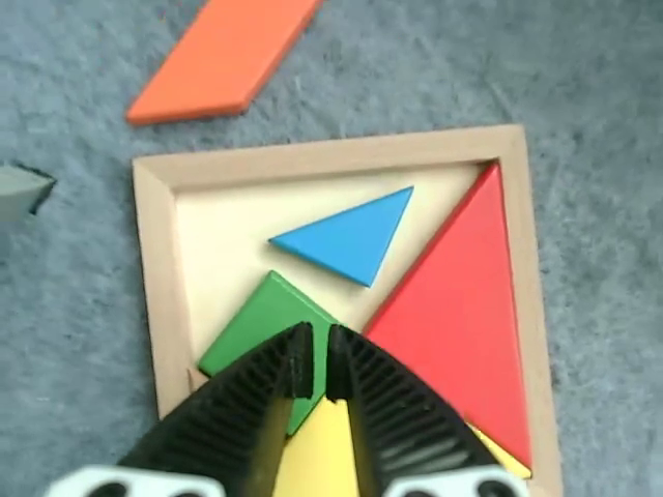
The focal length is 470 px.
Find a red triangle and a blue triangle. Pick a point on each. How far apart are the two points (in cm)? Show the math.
Red triangle: pixel (466, 312), depth ≈ 14.5 cm
Blue triangle: pixel (347, 236), depth ≈ 14.4 cm
Difference in the image plane ≈ 4.4 cm
Depth difference = 14.5 - 14.4 = 0.1 cm
Straight-line distance = √(difference in the image plane² + depth difference²) = √(4.4² + 0.1²) = 4.4 cm
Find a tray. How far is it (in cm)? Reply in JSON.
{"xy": [150, 281], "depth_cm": 13.7}
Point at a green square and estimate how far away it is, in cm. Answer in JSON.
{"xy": [264, 322], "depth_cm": 13.9}
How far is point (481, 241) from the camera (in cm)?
14.6
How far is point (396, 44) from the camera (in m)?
0.155
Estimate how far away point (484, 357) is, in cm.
14.6
